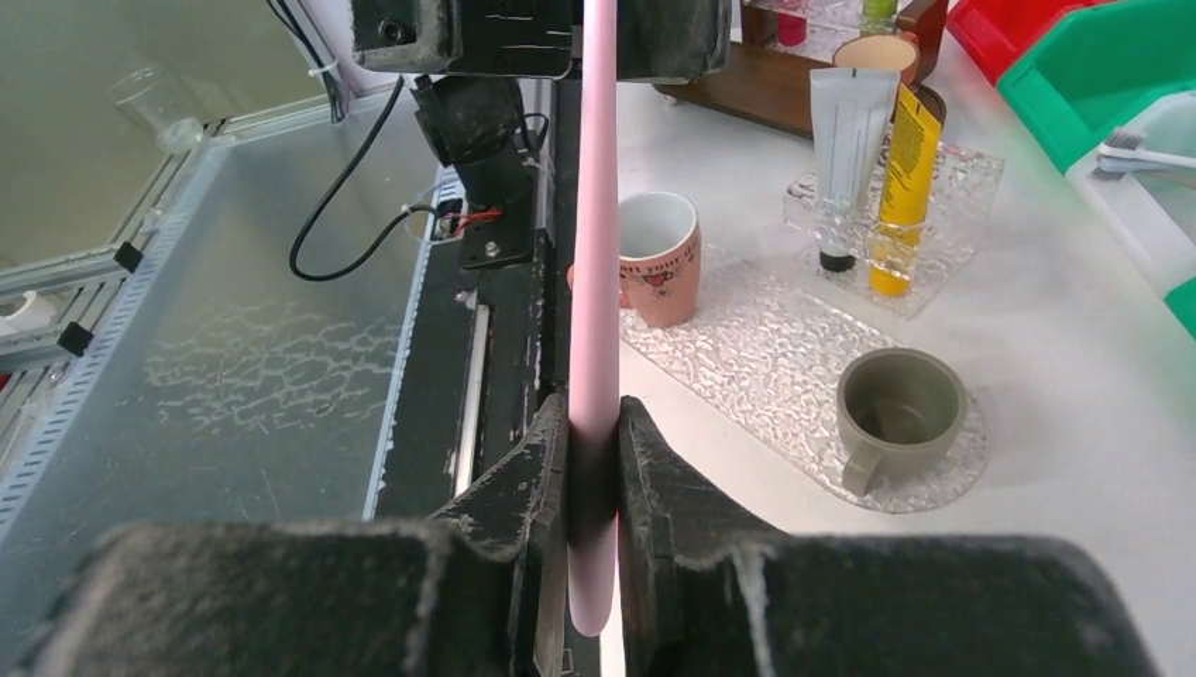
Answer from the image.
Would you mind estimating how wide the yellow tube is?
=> Approx. 2.7 cm.
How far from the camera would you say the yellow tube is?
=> Approx. 33.6 cm.
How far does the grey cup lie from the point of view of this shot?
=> Approx. 36.3 cm.
